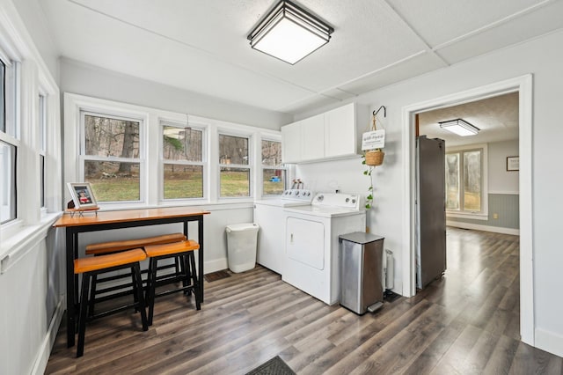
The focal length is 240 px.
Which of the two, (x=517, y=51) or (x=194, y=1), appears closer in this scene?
(x=194, y=1)

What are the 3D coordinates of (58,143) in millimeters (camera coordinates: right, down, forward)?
(-2098, -410, 2266)

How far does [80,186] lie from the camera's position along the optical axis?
2.26 meters

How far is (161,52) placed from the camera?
2.19m

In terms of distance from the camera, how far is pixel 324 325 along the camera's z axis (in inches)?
85.4

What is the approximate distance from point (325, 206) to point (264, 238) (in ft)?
3.34

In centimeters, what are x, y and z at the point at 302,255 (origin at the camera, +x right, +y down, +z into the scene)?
(24, 80, 283)

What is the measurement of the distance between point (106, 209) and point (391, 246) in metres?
3.23

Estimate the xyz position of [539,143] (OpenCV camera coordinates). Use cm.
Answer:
(202, -35, 188)

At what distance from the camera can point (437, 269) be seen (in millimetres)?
3211

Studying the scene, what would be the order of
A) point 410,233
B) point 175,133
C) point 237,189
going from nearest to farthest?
point 410,233 → point 175,133 → point 237,189

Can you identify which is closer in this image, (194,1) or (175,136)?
(194,1)

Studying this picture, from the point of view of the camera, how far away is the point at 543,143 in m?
1.87

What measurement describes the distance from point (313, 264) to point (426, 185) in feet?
5.68

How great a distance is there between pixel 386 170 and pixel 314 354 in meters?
2.06

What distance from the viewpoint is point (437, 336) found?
2.01 m

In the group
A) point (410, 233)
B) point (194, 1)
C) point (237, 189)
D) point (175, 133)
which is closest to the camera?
point (194, 1)

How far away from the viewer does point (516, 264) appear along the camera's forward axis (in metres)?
3.74

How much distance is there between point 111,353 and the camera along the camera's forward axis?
179 centimetres

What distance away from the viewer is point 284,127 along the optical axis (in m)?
3.89

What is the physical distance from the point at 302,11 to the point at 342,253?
215cm

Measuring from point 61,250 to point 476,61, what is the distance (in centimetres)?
429

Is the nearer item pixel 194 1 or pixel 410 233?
pixel 194 1
